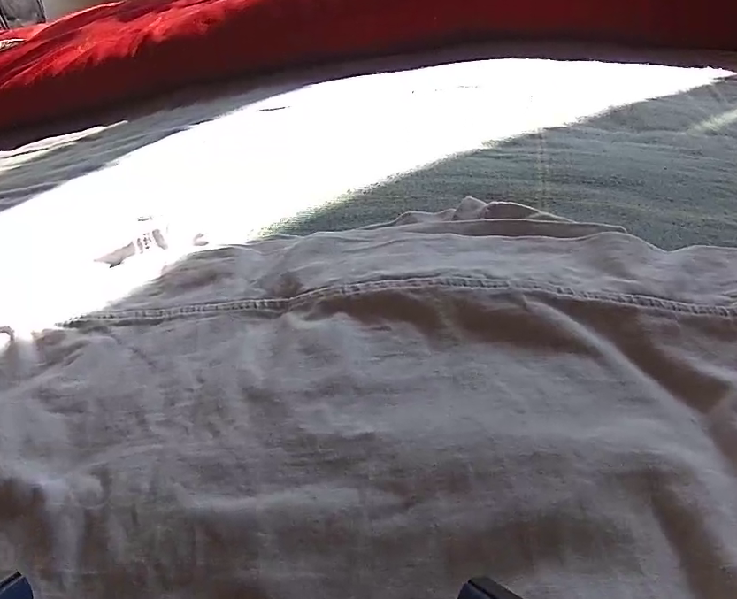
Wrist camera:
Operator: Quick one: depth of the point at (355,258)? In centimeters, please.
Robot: 31.5 centimeters
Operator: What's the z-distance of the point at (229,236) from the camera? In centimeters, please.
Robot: 38.3 centimeters
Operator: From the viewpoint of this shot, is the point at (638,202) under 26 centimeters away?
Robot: No
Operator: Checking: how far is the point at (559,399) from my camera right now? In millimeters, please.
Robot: 221 millimeters
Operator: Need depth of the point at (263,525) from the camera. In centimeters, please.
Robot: 19.6 centimeters
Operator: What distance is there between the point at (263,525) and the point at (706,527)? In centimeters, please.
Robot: 14.0 centimeters
